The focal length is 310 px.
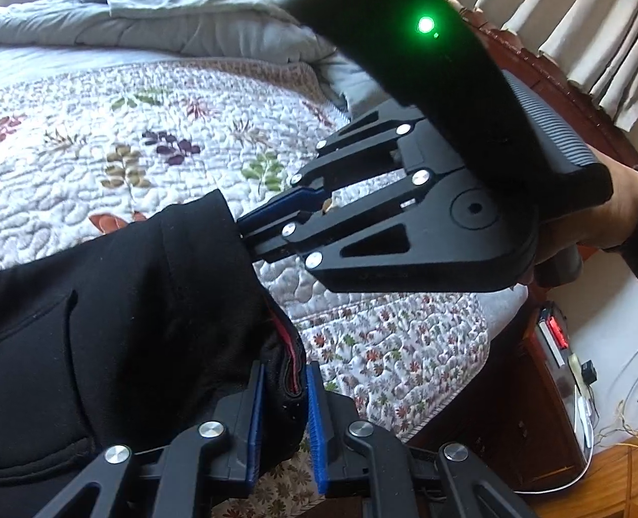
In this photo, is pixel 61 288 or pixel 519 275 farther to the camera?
pixel 61 288

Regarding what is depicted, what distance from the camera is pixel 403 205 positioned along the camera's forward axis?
0.124 meters

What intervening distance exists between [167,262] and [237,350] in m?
0.054

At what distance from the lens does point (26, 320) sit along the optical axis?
4.77 inches

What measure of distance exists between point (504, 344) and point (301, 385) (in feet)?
2.421

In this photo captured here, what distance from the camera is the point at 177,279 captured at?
13.3 centimetres

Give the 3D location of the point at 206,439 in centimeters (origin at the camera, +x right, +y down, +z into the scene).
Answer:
(-2.8, 4.6, 6.5)

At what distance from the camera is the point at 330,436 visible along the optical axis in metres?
0.072

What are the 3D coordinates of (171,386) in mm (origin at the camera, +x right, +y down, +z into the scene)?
(-67, 58, 122)

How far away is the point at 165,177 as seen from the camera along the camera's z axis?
1.024 ft

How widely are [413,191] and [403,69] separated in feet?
0.185

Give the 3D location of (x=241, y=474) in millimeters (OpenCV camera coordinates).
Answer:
(-17, 51, 59)

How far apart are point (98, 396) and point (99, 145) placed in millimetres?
330

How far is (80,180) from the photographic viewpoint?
0.826 ft

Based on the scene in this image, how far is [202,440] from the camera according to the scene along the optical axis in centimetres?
6.5

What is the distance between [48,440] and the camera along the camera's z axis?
0.093m

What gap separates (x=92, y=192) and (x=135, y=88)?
0.313 m

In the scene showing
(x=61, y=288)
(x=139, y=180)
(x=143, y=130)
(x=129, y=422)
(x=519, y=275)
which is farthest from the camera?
(x=143, y=130)

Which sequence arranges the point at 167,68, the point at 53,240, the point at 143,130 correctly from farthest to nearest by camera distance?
the point at 167,68 → the point at 143,130 → the point at 53,240

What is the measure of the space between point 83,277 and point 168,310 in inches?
2.66

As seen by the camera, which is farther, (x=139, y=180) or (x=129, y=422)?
(x=139, y=180)

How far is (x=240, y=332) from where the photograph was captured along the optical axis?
133mm

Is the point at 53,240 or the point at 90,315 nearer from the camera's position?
the point at 90,315
